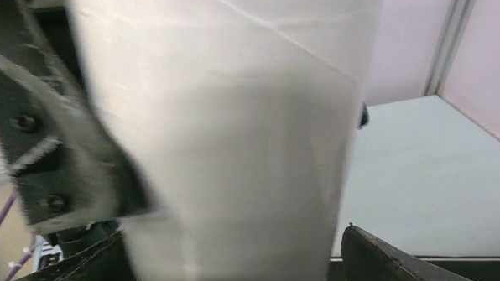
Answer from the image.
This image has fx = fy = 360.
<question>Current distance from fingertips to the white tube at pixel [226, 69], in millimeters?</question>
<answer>99mm</answer>
